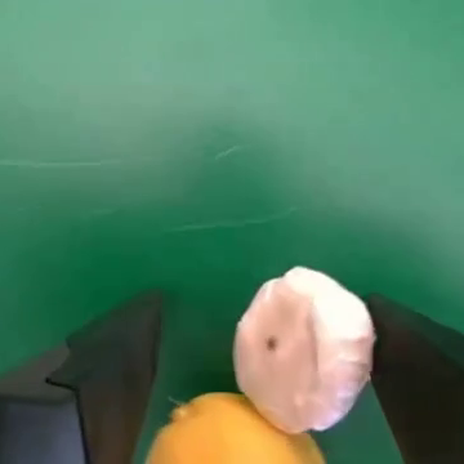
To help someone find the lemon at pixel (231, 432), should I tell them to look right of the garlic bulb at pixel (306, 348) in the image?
no
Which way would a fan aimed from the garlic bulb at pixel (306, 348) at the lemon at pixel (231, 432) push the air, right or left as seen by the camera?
left
